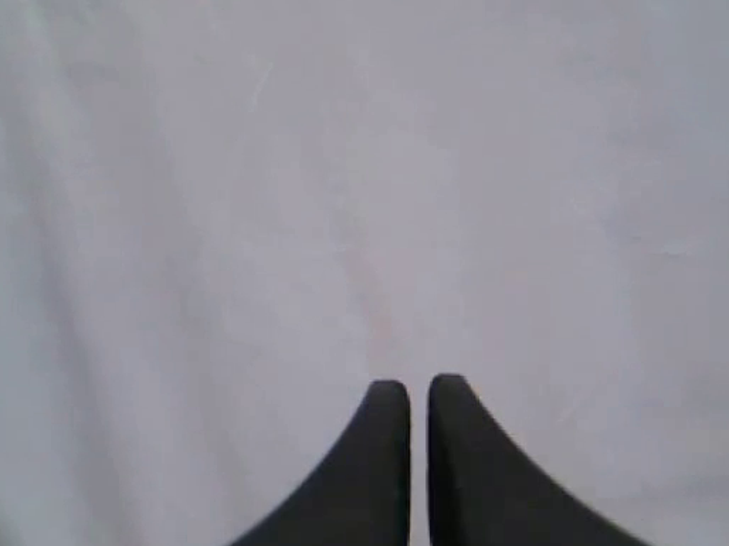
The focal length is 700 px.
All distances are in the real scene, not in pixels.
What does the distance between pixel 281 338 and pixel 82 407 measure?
24.2cm

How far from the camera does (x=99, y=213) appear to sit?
75.3 centimetres

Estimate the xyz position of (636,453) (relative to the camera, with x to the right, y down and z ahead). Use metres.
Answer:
(0.277, 0.184, 0.710)

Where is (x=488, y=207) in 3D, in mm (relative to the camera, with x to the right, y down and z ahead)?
(124, -65, 693)

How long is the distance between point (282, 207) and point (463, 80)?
222 mm

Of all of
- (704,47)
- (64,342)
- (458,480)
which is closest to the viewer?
(458,480)

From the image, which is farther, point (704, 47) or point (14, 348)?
point (14, 348)

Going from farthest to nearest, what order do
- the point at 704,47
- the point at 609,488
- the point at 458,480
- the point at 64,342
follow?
1. the point at 64,342
2. the point at 609,488
3. the point at 704,47
4. the point at 458,480

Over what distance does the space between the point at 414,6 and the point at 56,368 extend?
21.41 inches

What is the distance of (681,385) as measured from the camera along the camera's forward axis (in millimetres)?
692

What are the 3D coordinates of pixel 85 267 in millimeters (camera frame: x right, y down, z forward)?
(-298, -6, 765)

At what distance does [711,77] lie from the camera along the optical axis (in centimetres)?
64.6

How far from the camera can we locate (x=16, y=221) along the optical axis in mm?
769

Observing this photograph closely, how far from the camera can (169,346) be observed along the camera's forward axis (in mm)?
766

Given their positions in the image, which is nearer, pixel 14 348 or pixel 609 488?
pixel 609 488

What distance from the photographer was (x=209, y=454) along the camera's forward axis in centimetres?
78.1

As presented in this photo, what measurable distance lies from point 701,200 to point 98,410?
2.191ft

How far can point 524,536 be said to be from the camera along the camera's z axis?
6.8 cm

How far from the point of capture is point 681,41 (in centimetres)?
64.6

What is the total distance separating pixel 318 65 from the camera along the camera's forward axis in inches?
27.50

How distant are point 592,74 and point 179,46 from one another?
0.41 metres

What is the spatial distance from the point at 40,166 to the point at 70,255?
0.10 metres

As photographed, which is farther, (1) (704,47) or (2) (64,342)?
(2) (64,342)
